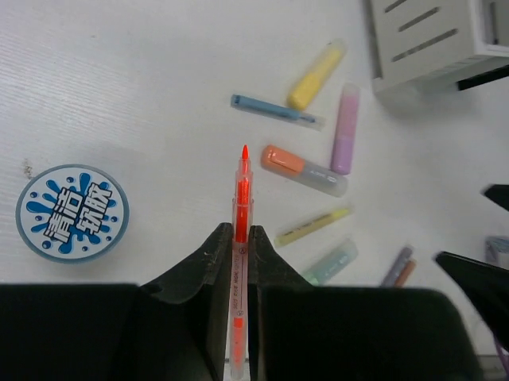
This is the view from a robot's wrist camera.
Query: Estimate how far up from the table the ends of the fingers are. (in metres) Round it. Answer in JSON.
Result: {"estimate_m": 0.16}
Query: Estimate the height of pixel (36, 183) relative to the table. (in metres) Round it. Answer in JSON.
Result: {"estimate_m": 0.07}
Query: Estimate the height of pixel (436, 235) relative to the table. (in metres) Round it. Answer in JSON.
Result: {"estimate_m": 0.00}
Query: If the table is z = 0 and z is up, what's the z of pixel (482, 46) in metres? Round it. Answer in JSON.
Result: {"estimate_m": 0.13}
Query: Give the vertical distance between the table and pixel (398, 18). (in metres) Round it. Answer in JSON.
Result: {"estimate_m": 0.05}
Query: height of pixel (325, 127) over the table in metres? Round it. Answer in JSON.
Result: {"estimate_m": 0.00}
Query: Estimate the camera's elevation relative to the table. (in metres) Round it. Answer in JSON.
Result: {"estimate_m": 0.29}
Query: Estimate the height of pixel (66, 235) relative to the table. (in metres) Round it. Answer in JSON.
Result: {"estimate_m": 0.07}
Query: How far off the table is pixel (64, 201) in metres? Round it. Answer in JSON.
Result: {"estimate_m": 0.07}
